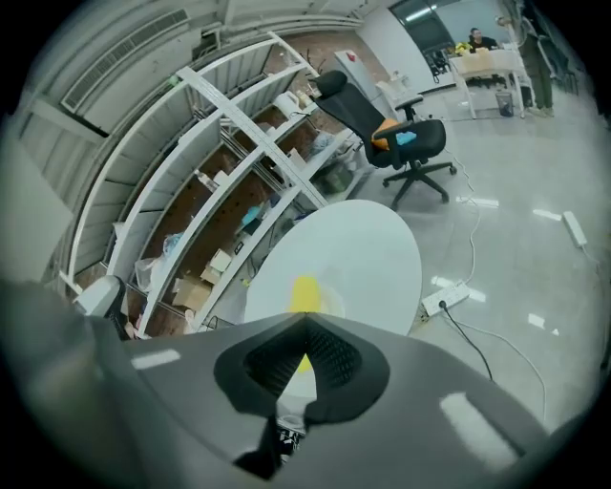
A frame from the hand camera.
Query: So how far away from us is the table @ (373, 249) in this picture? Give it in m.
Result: 0.25
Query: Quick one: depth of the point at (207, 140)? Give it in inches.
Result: 35
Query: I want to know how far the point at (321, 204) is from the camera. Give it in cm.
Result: 125
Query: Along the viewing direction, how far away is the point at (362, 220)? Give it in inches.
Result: 12
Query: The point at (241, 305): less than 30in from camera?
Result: no
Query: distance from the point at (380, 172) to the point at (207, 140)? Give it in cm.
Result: 175
